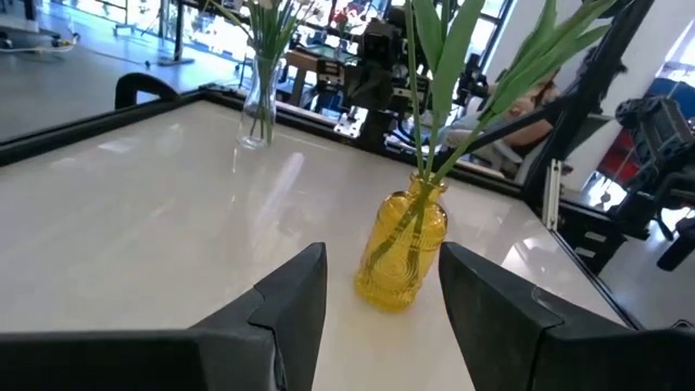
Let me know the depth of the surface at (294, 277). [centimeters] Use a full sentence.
The camera's distance to the surface at (294, 277) comes out to 8.0 cm.
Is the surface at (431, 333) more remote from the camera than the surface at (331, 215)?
Nope.
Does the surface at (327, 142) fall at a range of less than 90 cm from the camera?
Yep.
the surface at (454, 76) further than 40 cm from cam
Nope.
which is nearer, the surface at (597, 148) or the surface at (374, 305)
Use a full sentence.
Of the surface at (597, 148) and the surface at (374, 305), the camera is closer to the surface at (374, 305).
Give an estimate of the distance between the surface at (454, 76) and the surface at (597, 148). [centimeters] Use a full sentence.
The real-world distance between the surface at (454, 76) and the surface at (597, 148) is approximately 497.0 cm.
